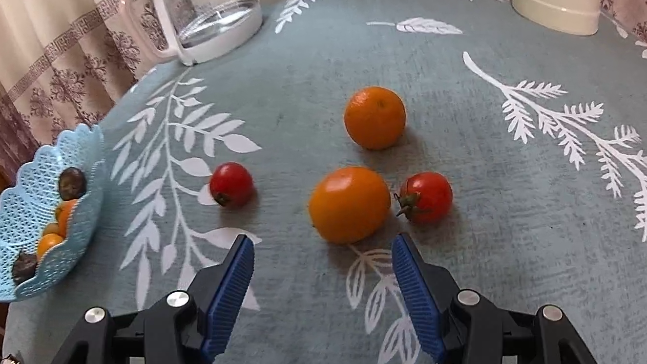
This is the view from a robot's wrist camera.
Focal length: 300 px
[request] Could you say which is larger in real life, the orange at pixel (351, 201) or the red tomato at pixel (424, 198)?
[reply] the orange
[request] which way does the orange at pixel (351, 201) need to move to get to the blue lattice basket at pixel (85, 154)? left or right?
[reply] left
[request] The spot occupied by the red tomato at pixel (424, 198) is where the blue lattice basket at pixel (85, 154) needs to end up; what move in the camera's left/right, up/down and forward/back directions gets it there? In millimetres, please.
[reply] right 315 mm, down 26 mm, back 122 mm
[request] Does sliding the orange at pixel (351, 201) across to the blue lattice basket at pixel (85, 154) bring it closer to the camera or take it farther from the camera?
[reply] farther
